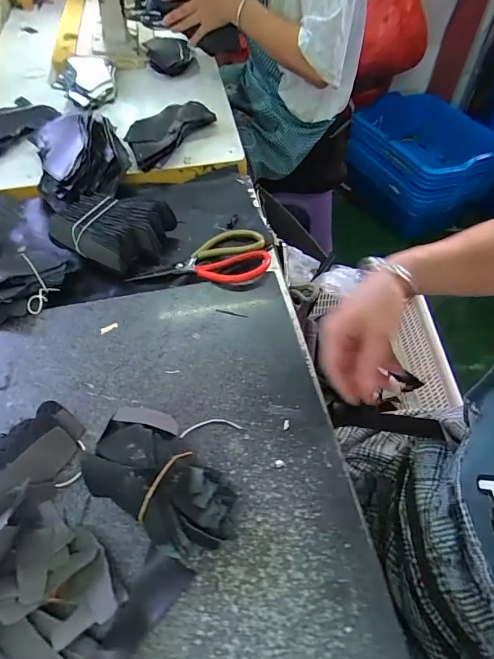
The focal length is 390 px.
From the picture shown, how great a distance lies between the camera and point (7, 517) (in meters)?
0.298

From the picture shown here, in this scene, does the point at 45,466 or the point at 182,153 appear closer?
the point at 45,466

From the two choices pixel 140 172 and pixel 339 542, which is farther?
pixel 140 172

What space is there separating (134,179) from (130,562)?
1.861 ft

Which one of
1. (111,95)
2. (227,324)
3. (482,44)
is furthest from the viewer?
(482,44)

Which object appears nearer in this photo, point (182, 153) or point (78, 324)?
point (78, 324)

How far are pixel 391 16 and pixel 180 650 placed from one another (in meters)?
1.841

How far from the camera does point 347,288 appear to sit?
1.949ft

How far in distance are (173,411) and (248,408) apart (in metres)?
0.078

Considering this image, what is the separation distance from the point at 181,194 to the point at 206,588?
0.537 metres

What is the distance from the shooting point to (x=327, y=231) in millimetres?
1332

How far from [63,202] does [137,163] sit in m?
0.136

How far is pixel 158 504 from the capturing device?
30.3 cm

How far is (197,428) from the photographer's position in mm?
386

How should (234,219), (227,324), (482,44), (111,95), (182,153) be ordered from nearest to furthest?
(227,324) < (234,219) < (182,153) < (111,95) < (482,44)

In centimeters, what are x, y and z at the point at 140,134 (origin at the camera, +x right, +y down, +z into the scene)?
(-18.4, -33.8, 66.6)

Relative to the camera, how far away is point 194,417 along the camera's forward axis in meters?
0.394

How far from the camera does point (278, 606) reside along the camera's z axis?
30.2 centimetres

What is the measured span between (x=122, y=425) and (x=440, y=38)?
210.3cm

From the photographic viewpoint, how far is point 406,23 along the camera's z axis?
1.456m

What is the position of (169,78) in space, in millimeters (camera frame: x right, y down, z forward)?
(-171, -555, 852)

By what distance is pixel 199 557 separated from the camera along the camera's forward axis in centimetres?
32.1

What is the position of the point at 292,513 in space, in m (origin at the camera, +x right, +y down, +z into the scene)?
(0.040, 0.162, 0.340)
